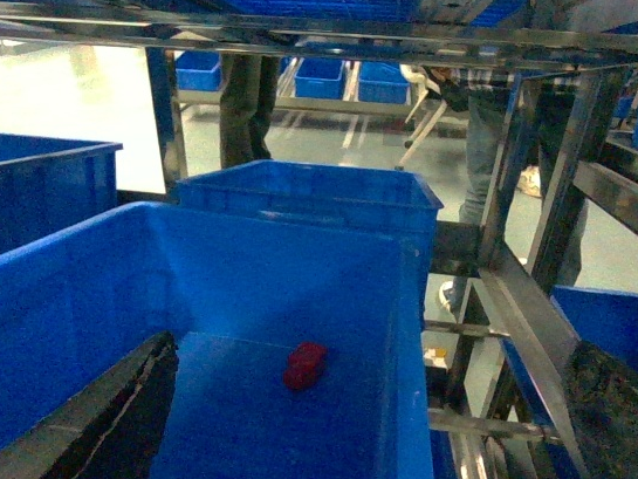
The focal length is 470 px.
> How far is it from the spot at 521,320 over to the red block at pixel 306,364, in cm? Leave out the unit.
38.9
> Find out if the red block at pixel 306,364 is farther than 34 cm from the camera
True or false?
True.
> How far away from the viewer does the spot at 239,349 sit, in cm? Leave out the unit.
55.3
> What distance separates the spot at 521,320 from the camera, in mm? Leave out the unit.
709
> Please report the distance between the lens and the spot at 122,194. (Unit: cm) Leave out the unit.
105.8
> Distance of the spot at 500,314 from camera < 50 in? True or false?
True.
